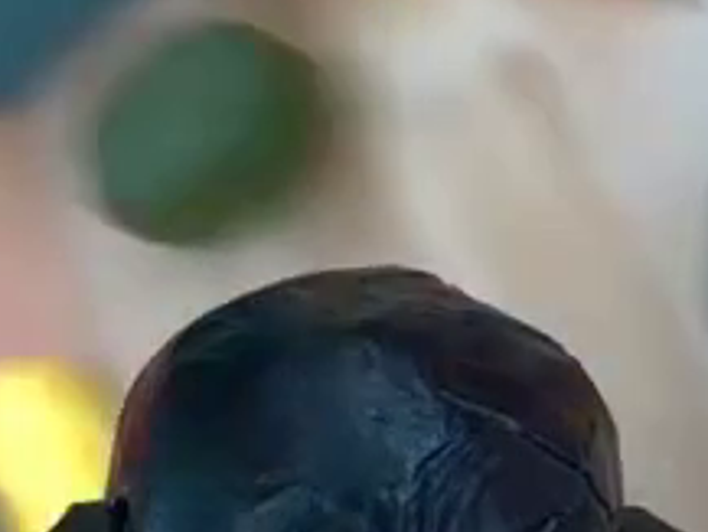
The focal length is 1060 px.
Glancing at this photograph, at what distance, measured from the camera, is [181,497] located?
9.1 centimetres

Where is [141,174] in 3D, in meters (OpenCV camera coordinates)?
(-0.056, -0.024, 0.279)

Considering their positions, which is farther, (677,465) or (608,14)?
(608,14)

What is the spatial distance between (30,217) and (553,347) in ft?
0.924

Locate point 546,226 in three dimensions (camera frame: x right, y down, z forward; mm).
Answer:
(44, -9, 256)

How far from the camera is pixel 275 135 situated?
271 mm

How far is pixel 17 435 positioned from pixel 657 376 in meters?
0.164

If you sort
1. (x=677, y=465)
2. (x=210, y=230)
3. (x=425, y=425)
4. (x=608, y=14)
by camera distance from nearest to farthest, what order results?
1. (x=425, y=425)
2. (x=677, y=465)
3. (x=608, y=14)
4. (x=210, y=230)

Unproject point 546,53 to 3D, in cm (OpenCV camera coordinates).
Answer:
(4.6, -5.1, 26.8)

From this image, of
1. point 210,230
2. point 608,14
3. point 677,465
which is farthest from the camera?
point 210,230

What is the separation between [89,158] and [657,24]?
0.488ft

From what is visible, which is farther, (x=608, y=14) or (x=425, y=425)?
(x=608, y=14)

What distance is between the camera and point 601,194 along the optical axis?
251mm

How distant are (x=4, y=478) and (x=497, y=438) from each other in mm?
219

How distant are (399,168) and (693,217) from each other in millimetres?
77

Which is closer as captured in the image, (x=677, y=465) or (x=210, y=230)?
(x=677, y=465)

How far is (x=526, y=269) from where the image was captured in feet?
0.837

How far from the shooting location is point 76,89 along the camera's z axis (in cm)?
35.8

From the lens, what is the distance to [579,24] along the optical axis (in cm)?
26.6

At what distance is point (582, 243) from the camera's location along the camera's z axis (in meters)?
0.250

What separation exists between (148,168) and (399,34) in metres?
0.077

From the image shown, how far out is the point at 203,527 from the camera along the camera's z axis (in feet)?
0.290

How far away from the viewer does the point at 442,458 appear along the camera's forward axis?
0.089 metres
